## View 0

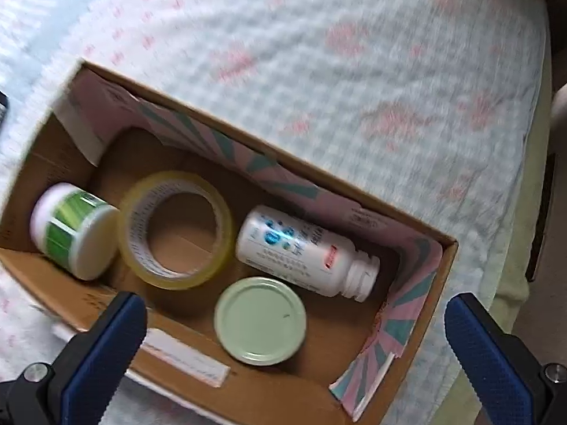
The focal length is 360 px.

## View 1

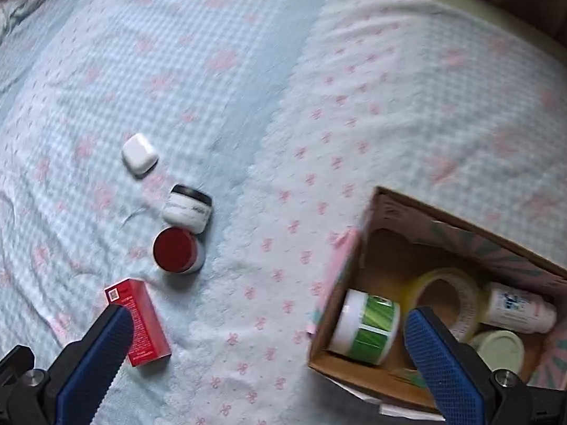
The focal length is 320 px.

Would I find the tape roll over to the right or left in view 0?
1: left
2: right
1
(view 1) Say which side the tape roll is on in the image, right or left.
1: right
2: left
1
